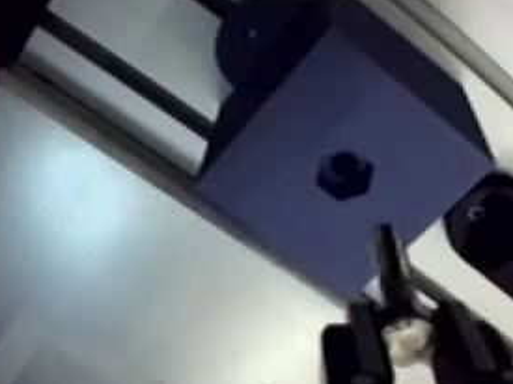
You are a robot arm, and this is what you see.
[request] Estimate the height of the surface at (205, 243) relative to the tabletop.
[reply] 0.000 m
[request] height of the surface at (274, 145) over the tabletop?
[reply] 0.066 m
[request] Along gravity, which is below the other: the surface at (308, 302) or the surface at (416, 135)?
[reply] the surface at (308, 302)
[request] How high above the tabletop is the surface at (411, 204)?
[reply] 0.066 m
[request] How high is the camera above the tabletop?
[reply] 0.283 m
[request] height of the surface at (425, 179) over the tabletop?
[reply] 0.066 m
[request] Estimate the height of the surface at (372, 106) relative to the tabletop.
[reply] 0.066 m
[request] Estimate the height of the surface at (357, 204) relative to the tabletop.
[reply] 0.066 m
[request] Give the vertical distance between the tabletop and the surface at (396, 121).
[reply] 0.066 m
